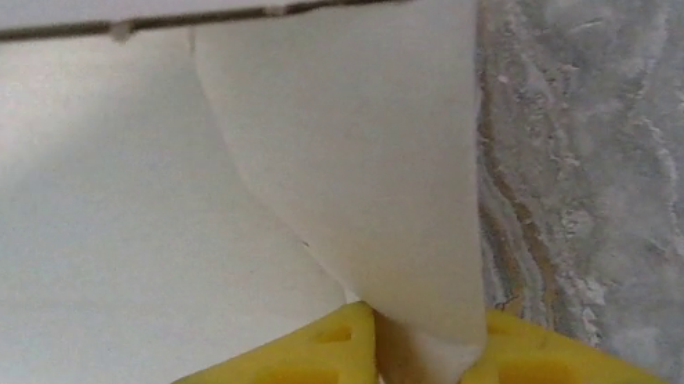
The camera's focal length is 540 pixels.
Operator: would 6cm of forward travel leave the gripper short of the white thin-cardboard paper box at [126, 265]
Robot: no
Operator: Does the white thin-cardboard paper box at [126, 265] appear on the left or right relative to the tool tip? Answer in a sentence.
Robot: To line up with the white thin-cardboard paper box at [126, 265], the gripper must shift left.
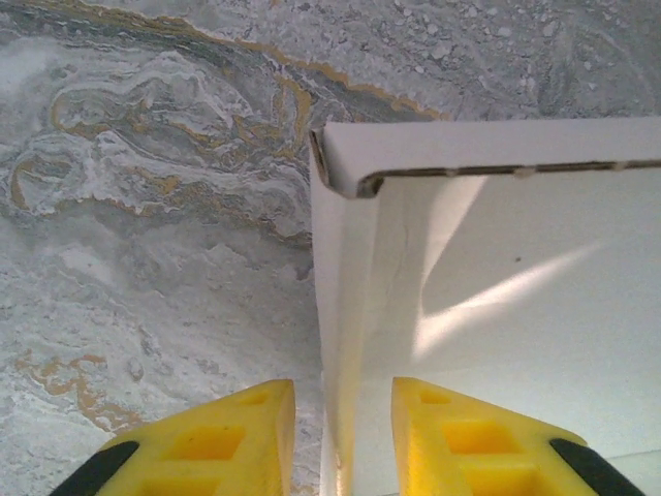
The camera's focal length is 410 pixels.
Operator: would 8.8cm of forward travel leave the gripper short of the paper box at [488, 252]
Robot: no
Operator: Does the paper box at [488, 252] appear on the left or right relative to the tool tip? Answer in a sentence.
Robot: To line up with the paper box at [488, 252], the gripper must shift right.
